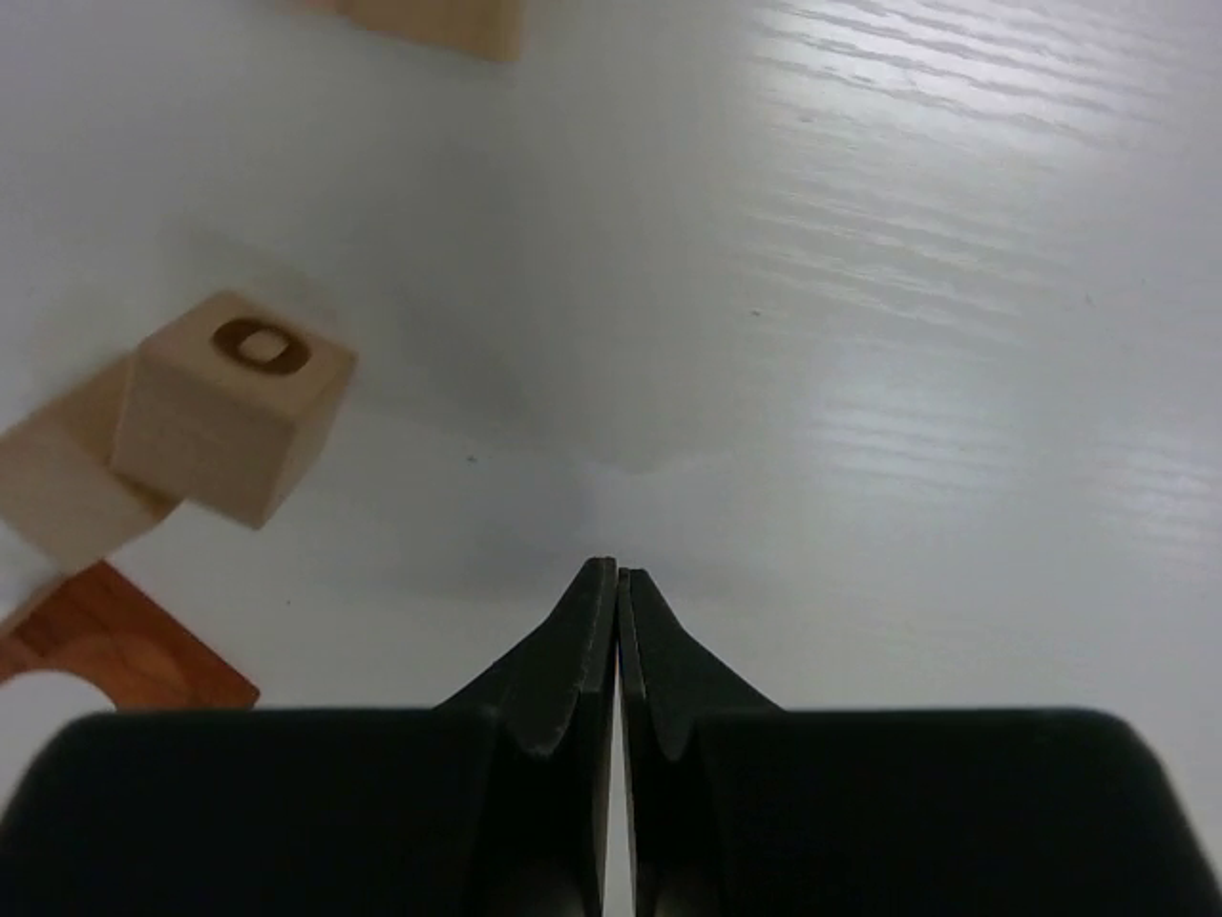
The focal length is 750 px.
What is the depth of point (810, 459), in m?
0.164
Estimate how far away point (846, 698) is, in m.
0.202
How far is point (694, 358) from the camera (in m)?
0.154
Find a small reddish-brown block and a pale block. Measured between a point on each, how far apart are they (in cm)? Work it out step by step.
Small reddish-brown block: at (90, 625), depth ≈ 18.5 cm
Pale block: at (65, 501), depth ≈ 14.6 cm
Offset in the image plane ≈ 4.0 cm
Depth offset = 18.5 − 14.6 = 3.9 cm
Straight-line distance = √(offset in the image plane² + depth offset²) = √(4.0² + 3.9²) = 5.6 cm
